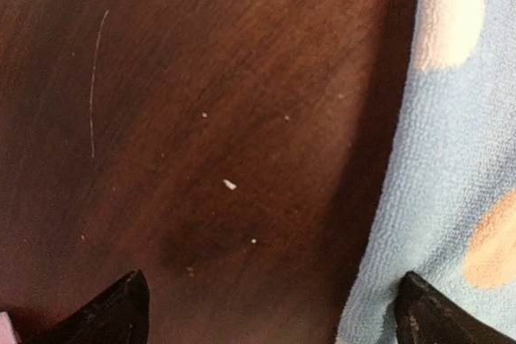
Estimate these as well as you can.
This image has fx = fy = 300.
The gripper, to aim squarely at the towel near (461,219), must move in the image up.
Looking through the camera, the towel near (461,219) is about three inches away.
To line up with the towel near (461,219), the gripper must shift right.
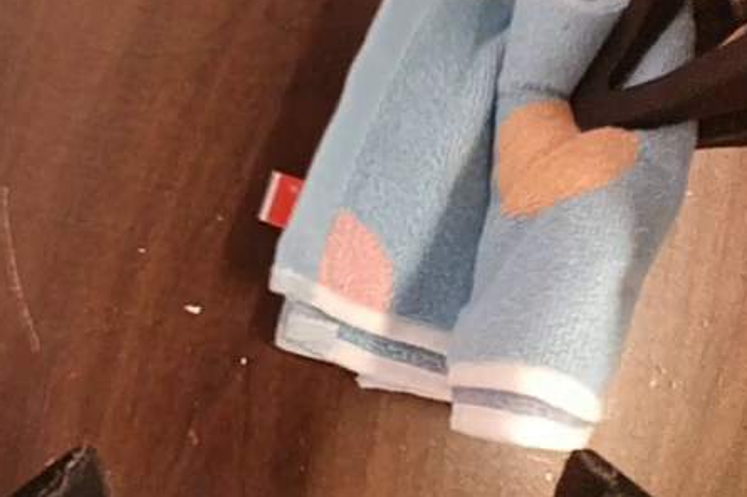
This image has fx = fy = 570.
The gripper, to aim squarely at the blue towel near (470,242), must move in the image up.
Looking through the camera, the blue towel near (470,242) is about six inches away.
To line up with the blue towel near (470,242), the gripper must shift right.
